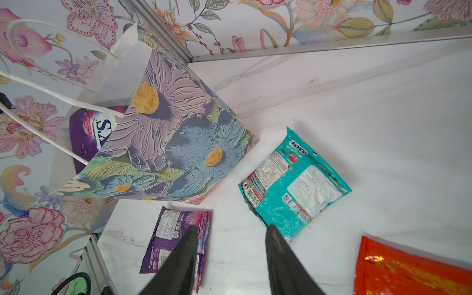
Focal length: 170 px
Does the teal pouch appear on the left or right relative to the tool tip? right
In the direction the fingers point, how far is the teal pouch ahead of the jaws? 15.5 cm
